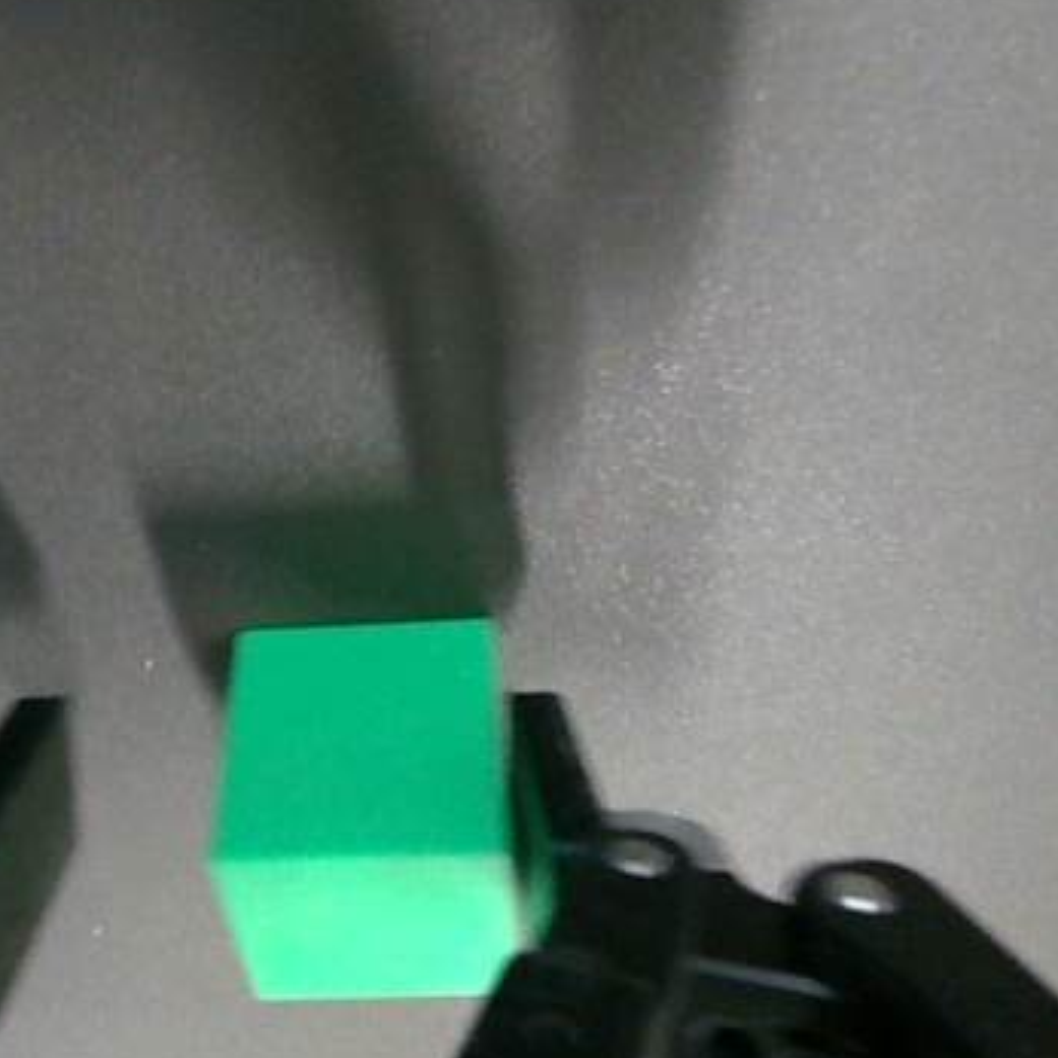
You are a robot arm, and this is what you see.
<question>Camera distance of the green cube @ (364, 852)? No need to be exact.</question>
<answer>Roughly 135 millimeters.</answer>
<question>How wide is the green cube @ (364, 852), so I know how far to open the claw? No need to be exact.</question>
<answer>About 34 millimeters across.</answer>
